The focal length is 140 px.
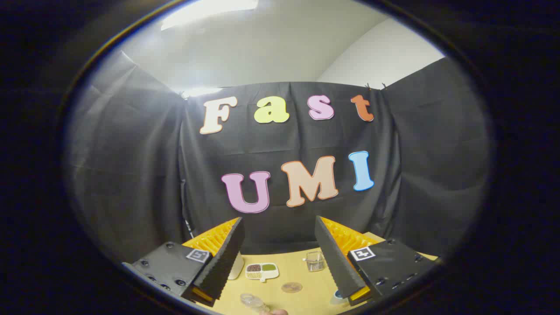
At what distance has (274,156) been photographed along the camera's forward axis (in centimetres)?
86.1

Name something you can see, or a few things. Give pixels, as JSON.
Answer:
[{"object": "round brownish coaster", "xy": [292, 287]}, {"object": "white dish", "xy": [261, 271]}, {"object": "small clear glass cup", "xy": [315, 261]}]

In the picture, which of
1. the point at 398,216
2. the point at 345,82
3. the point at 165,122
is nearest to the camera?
the point at 165,122

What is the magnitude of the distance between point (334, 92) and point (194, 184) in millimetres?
1310

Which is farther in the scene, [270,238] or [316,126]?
[316,126]

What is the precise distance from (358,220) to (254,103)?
1197mm

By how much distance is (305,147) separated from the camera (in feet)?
2.918

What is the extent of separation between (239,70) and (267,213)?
216.6 centimetres

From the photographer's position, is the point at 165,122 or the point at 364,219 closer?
the point at 165,122

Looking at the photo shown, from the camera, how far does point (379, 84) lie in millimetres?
1024

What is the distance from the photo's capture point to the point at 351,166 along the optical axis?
89.6 cm

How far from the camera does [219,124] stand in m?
0.873

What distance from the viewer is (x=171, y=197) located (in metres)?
0.642

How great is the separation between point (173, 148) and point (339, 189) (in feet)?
3.689

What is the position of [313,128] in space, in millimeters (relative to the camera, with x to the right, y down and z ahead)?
(195, -265, 918)

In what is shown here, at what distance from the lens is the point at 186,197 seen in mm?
740

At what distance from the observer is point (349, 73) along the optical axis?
1434 mm

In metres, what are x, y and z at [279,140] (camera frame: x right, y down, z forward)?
(-0.030, -0.163, 0.884)
